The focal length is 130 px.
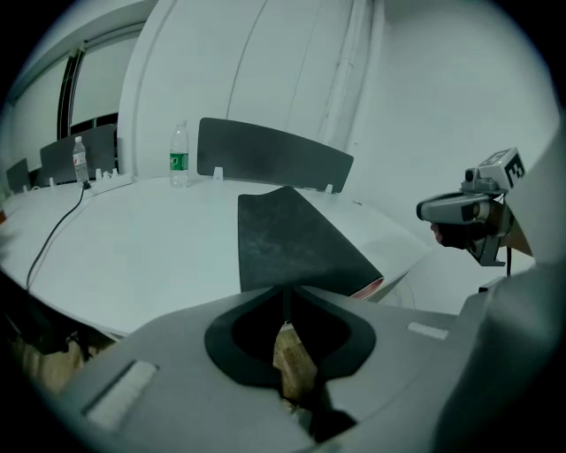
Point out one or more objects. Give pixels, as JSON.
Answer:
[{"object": "mat", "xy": [287, 239]}]

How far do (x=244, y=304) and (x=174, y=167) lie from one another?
477 millimetres

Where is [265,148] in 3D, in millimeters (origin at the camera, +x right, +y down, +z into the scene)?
(-82, -329, 522)

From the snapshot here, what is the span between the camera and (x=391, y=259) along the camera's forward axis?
303mm

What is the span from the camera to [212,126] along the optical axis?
0.405 meters

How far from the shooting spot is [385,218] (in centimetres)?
64.7

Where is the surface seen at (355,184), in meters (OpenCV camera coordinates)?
(0.526, -0.305, 0.913)

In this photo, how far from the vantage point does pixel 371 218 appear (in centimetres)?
56.8

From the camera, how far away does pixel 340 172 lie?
0.711 meters

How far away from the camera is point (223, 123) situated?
411 mm

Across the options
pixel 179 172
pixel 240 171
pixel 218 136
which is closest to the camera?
pixel 179 172

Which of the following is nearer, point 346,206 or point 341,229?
point 341,229

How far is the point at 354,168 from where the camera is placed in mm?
838

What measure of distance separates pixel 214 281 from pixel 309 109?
0.837 meters

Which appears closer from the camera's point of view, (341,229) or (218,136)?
(341,229)

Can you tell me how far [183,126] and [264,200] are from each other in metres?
0.358

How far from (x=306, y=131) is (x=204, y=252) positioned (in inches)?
29.79

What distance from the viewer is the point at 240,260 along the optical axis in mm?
197
